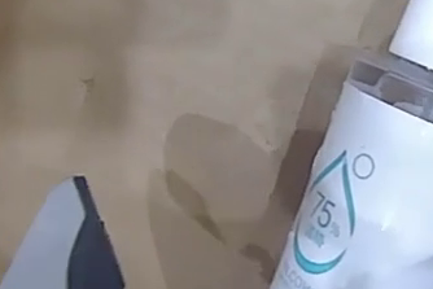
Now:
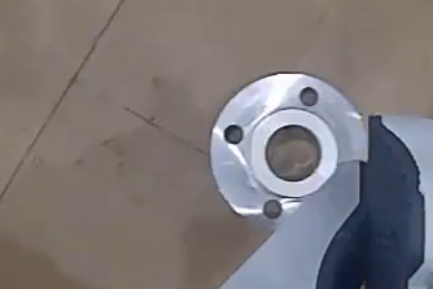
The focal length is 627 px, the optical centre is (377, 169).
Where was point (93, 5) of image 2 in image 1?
[379, 35]
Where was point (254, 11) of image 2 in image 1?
out of view
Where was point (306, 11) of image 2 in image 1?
out of view
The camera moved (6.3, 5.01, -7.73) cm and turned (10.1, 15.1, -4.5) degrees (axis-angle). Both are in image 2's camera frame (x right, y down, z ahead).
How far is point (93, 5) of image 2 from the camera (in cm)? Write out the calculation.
In image 1: (379, 35)
Lens distortion: small
Without the rotation = (379, 35) rotated by (-10.1, -15.1, 4.5) degrees = (218, 140)
Shift in y = 140 - 5 = 135 px
Pixels from centre = 140 - 169 = -29 px
Depth = (focal length * move down - pixels from centre * move ahead) / shift = (627 * 5.01 - (-29) * (-7.73)) / 135 = (3141.27 - 224.17) / 135 = 2917.1 / 135 = 21.6 cm
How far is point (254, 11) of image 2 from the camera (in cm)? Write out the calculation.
In image 1: out of view, so can't triangulate
Depth by eye ≈ 22.5 cm
